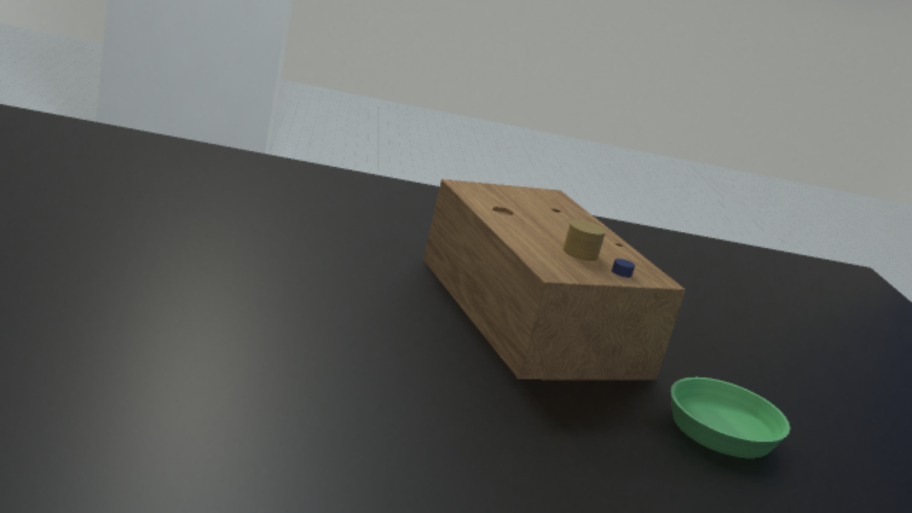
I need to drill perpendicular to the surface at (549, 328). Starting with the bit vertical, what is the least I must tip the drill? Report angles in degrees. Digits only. 90
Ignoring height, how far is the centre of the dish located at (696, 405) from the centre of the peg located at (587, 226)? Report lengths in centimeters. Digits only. 13.8
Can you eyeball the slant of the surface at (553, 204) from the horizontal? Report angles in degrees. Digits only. 1
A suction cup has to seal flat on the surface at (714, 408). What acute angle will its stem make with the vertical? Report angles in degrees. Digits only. 1
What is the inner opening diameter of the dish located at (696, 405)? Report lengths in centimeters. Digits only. 7.6
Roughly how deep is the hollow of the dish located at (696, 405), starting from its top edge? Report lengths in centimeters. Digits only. 1.2
